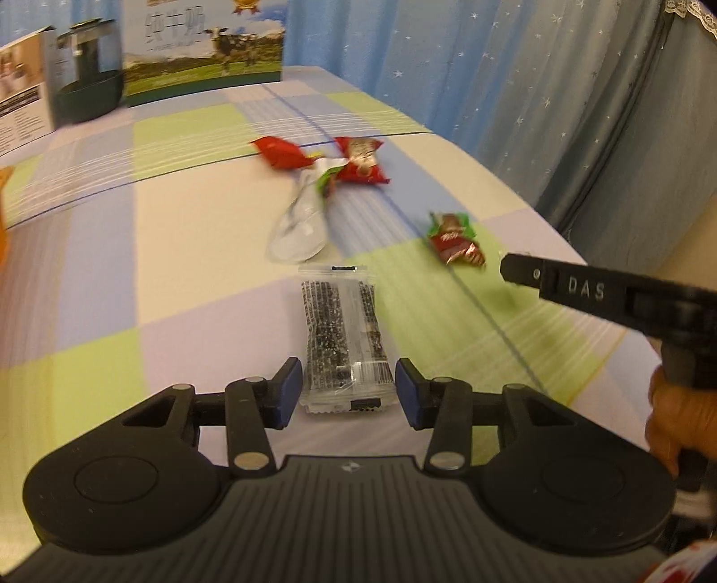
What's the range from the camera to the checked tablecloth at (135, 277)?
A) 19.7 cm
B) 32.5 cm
A) 19.7 cm
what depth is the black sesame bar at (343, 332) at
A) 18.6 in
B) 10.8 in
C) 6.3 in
C) 6.3 in
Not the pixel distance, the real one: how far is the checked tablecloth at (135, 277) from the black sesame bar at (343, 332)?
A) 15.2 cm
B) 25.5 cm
A) 15.2 cm
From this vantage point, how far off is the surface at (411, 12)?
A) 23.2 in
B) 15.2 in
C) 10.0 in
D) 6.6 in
A) 23.2 in
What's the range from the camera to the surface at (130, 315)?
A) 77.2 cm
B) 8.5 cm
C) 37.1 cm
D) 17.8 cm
D) 17.8 cm
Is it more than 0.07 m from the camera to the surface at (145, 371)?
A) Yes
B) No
A) Yes
